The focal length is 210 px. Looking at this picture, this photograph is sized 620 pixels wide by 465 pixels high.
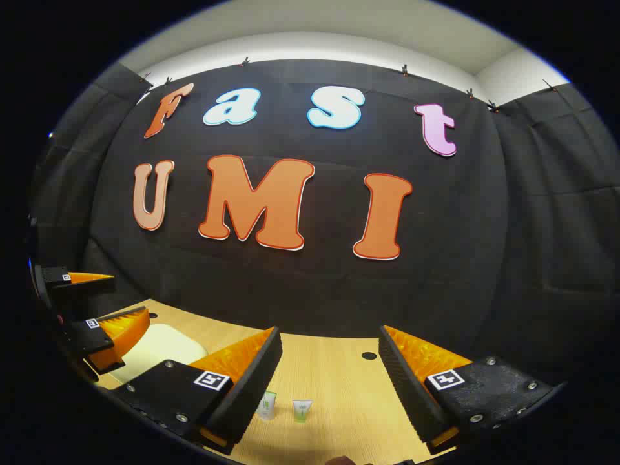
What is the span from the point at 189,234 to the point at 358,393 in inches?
29.64

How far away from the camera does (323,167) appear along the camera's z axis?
1.942ft

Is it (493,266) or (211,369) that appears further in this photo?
(493,266)

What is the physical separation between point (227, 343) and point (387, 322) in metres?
0.566

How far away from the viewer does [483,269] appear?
581mm

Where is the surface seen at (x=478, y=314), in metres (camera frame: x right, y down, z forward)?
(0.697, 0.388, 0.587)

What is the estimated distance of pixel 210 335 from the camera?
1.882 ft

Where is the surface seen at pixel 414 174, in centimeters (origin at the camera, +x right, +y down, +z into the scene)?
(33.2, -21.6, 58.4)

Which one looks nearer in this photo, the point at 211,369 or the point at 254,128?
the point at 211,369

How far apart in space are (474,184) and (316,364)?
2.935 ft

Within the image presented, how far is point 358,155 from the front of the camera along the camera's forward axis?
0.586 metres

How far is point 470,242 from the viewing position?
58.3 centimetres

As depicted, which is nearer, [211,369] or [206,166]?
[211,369]

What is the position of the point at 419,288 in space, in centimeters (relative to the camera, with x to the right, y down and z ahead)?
(37.3, 21.7, 61.6)

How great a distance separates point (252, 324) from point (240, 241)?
350 mm

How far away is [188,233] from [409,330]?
0.898m

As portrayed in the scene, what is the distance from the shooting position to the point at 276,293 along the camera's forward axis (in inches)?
25.29

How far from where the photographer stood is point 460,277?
0.591 meters

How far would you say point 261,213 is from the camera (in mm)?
608

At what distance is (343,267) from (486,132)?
0.925 m

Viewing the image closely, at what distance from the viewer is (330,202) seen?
0.598 metres
